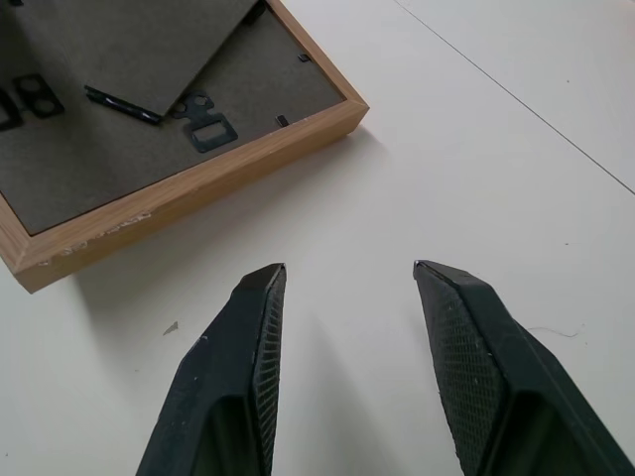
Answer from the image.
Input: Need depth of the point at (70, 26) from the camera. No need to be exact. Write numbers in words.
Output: sixteen centimetres
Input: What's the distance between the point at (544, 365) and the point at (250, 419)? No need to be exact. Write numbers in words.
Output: five centimetres
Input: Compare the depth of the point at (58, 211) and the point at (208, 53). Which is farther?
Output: the point at (208, 53)
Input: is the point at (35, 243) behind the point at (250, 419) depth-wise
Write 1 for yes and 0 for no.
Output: 1
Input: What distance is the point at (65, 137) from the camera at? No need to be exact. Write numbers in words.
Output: fourteen centimetres
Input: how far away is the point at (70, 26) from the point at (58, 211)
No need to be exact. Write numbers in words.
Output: nine centimetres
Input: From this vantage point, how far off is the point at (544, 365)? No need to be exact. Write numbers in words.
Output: six centimetres
